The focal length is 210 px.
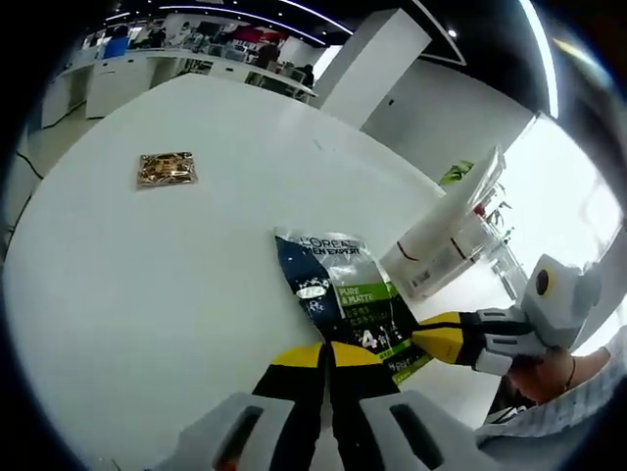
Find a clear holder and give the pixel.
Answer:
(480, 211)

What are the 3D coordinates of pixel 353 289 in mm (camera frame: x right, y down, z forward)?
(23, 31, 151)

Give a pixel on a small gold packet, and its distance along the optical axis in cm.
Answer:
(167, 169), 15.2 cm

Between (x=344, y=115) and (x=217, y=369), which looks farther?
(x=344, y=115)

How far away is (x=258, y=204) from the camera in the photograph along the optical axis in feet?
0.629

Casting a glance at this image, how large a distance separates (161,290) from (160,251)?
30 millimetres

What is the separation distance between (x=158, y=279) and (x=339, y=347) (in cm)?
11.7

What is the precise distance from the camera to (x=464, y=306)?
307 mm

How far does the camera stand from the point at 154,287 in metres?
0.094

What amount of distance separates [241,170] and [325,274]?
0.515 ft

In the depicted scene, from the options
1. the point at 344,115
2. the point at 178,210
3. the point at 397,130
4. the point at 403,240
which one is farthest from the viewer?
the point at 397,130

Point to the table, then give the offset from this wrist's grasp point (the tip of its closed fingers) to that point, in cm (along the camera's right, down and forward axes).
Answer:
(146, 286), offset (-10.6, -2.7, -3.3)

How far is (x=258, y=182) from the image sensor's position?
8.43 inches

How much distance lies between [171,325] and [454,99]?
11.169ft

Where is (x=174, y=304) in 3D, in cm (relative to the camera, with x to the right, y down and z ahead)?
(-8.8, 3.4, 9.7)

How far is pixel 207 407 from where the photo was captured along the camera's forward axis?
0.232ft

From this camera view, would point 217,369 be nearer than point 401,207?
Yes

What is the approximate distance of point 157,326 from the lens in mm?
82

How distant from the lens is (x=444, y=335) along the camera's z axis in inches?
5.34

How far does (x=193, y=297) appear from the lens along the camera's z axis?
0.107 metres
